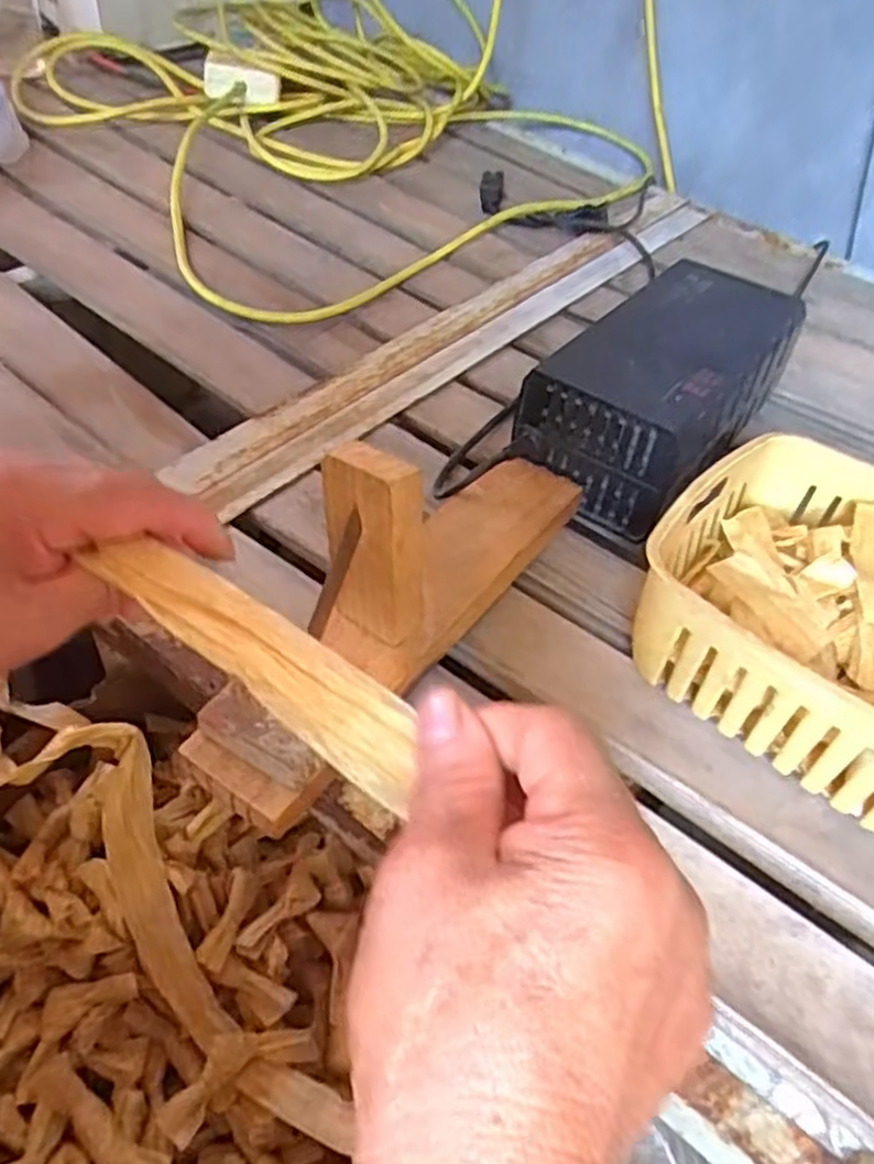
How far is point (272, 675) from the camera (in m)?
0.247
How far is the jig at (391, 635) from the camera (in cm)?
40.2
